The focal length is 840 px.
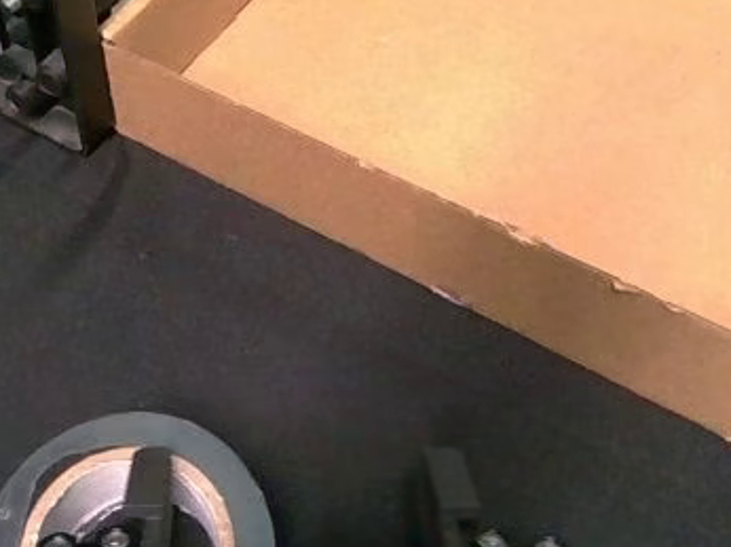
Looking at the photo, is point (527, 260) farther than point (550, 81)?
No

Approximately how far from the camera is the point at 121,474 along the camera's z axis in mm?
181

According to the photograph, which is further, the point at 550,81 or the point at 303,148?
the point at 550,81

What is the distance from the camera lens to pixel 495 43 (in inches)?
11.74

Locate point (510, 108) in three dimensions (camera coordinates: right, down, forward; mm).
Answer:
(47, -55, 280)

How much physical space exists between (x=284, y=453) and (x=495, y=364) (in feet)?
0.20

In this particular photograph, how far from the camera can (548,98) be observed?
28.5 centimetres

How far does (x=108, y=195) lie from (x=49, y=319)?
45 millimetres

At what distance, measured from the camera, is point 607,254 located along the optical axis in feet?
0.82

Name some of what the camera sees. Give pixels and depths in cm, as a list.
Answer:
- silver tape (237, 482): 18.8 cm

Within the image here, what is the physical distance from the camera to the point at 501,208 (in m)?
0.26

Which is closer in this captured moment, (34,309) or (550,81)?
(34,309)

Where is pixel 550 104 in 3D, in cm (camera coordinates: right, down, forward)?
(6.1, -5.7, 28.4)

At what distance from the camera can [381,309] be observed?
23.0 cm

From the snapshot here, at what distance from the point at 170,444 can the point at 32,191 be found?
100 millimetres

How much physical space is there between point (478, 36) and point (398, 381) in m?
0.14

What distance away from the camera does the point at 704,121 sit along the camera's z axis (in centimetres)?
28.6

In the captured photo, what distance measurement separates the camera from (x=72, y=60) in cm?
21.7
